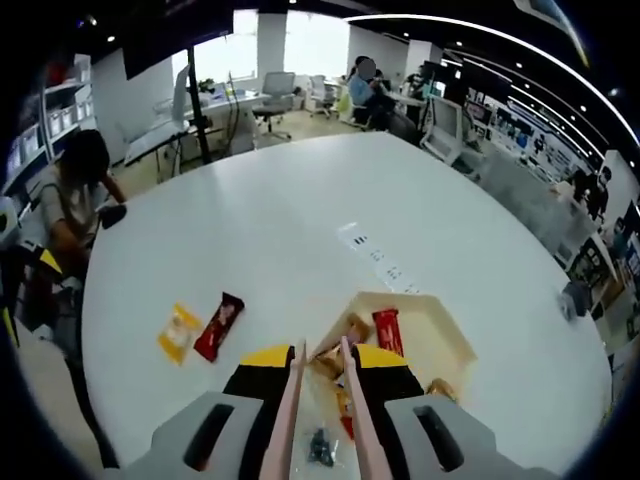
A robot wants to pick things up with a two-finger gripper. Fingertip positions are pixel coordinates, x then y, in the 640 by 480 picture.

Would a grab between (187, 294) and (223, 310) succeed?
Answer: No

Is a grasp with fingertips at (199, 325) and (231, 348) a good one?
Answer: No

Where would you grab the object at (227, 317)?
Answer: [[205, 310], [246, 328]]

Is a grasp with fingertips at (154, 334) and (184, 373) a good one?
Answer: No

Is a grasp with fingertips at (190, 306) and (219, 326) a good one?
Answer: No

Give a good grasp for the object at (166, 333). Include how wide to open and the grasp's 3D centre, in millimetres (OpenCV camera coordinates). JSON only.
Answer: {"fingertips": [[163, 319], [198, 351]], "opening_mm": 81, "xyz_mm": [-198, 120, 222]}

